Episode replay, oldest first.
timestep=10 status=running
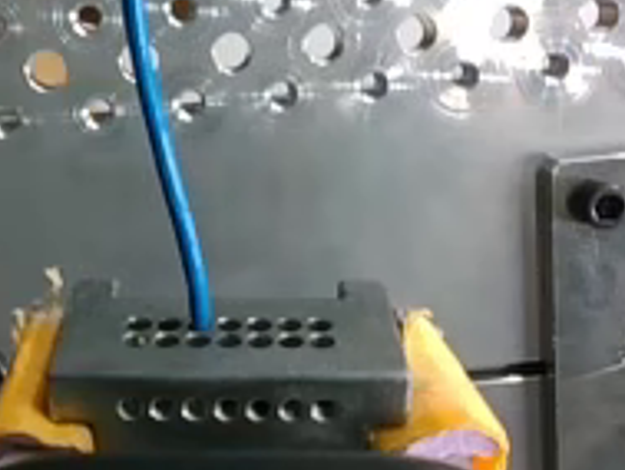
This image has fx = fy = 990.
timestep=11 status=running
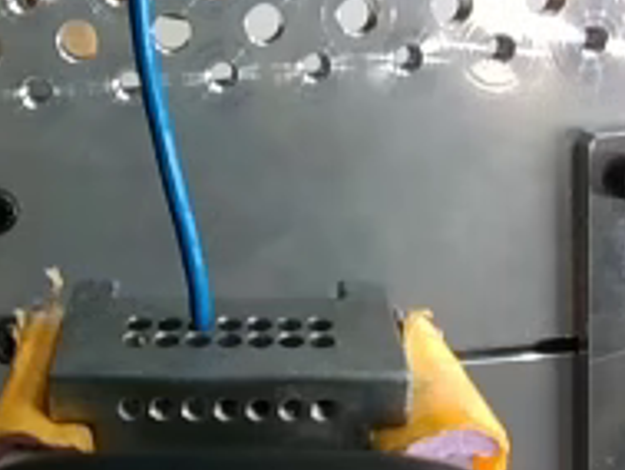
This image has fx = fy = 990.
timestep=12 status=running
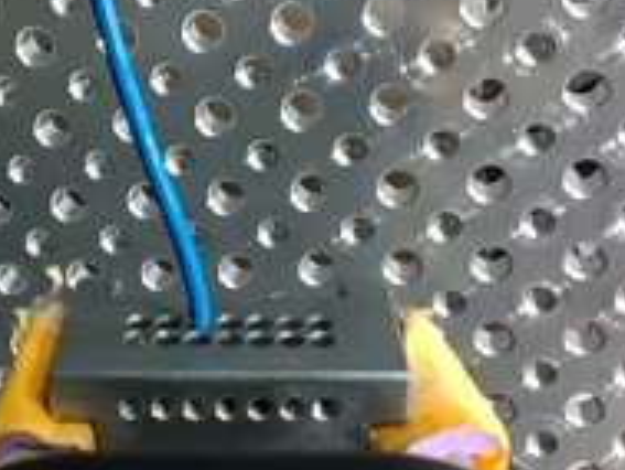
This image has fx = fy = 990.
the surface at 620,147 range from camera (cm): 22
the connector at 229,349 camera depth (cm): 11
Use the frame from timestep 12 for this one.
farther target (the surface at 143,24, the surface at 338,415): surface at 143,24
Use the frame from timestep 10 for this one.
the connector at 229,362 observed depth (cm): 11
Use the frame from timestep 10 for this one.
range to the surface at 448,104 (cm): 22
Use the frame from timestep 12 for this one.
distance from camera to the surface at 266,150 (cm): 23
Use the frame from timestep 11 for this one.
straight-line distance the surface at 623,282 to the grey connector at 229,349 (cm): 14
